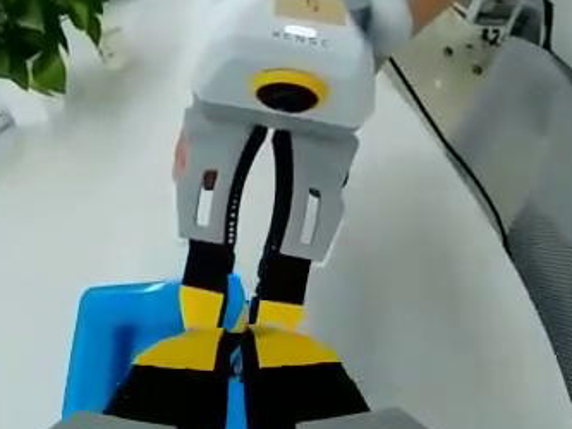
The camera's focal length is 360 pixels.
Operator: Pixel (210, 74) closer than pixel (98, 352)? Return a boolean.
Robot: true
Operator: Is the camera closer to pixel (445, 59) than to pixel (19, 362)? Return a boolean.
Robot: false
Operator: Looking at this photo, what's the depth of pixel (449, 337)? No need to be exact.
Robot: 257 mm
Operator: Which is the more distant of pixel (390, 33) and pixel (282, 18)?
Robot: pixel (390, 33)
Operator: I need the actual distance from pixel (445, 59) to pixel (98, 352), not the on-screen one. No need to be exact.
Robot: 2724 mm
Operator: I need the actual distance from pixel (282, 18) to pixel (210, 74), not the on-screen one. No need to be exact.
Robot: 35 mm
